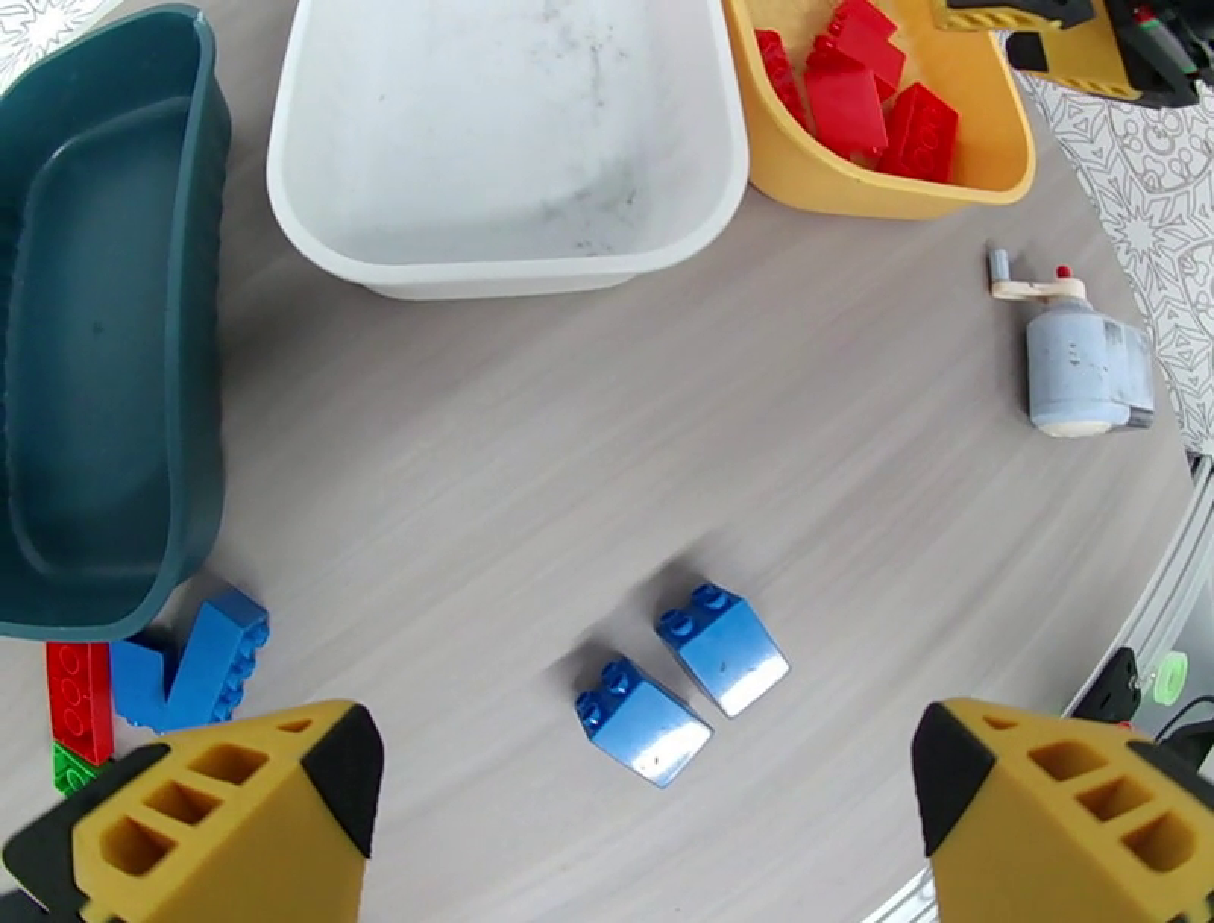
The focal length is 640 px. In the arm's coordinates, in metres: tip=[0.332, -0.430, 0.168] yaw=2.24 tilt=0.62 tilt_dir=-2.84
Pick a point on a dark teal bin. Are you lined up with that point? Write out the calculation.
Dark teal bin: pixel (106, 349)
Spot straight below the gripper: (528, 611)
Gap right in the picture ≈ -0.191 m
Gap up in the picture ≈ 0.100 m
Picture right, in the arm's axes = (cos(yaw), sin(yaw)) = (cos(2.24), sin(2.24)) = (-0.620, 0.784)
Picture up, in the arm's axes = (-sin(yaw), cos(yaw)) = (-0.784, -0.620)
Move = gap right × picture right + gap up × picture up = -0.191 × (-0.620, 0.784) + 0.100 × (-0.784, -0.620) = (0.040, -0.212) m
New position = tip + move = (0.332, -0.430) + (0.040, -0.212) = (0.372, -0.642) m
Length of the move = √(0.040² + (-0.212)²) = 0.216 m
Lined up (within 0.02 m)? 0.216 ≥ 0.02, so no
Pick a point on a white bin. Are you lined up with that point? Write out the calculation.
White bin: pixel (501, 278)
Spot straight below the gripper: (528, 611)
Gap right in the picture ≈ -0.017 m
Gap up in the picture ≈ 0.104 m
Picture right, in the arm's axes = (cos(yaw), sin(yaw)) = (cos(2.24), sin(2.24)) = (-0.620, 0.784)
Picture up, in the arm's axes = (-sin(yaw), cos(yaw)) = (-0.784, -0.620)
Move = gap right × picture right + gap up × picture up = -0.017 × (-0.620, 0.784) + 0.104 × (-0.784, -0.620) = (-0.071, -0.078) m
New position = tip + move = (0.332, -0.430) + (-0.071, -0.078) = (0.261, -0.508) m
Length of the move = √((-0.071)² + (-0.078)²) = 0.105 m
Lined up (within 0.02 m)? 0.105 ≥ 0.02, so no
